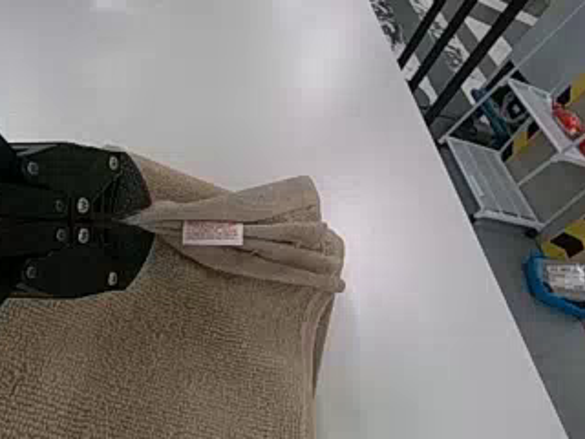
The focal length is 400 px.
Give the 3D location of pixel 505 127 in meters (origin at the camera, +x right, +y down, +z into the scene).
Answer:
(1.257, -0.546, 2.351)

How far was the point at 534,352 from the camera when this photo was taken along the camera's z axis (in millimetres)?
1541

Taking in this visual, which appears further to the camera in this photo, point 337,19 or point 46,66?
point 337,19

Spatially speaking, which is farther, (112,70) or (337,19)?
(337,19)

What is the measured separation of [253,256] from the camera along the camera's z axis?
0.259 m

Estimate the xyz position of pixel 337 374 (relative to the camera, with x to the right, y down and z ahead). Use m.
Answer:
(0.029, 0.102, 0.263)

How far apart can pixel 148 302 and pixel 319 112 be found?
0.979ft

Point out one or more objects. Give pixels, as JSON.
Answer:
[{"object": "small white label", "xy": [211, 235]}]

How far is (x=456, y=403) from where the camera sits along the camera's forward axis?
0.932ft

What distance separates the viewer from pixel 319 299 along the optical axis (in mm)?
275

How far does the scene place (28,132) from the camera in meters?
0.286

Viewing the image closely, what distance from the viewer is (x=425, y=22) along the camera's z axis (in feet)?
6.500

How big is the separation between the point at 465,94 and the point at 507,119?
483mm

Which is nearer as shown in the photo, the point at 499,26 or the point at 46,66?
the point at 46,66

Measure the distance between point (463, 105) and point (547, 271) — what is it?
1.359 meters

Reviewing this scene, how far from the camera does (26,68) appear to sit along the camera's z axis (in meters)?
0.324

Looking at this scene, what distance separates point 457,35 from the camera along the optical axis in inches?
144.24

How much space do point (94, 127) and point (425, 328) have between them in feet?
1.012
